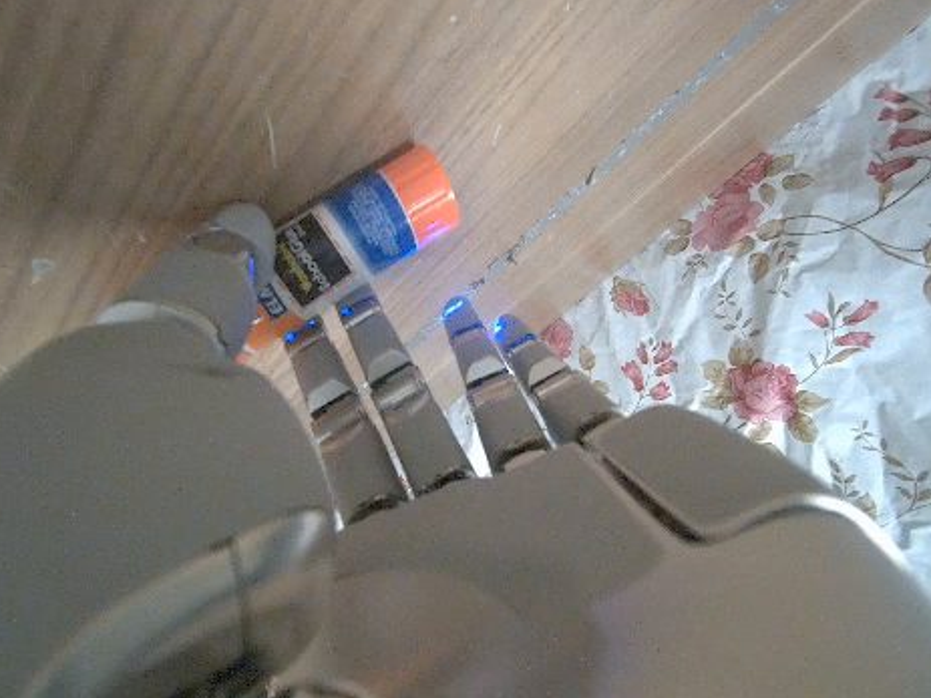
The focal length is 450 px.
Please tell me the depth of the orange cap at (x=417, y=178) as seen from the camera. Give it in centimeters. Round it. 13 cm
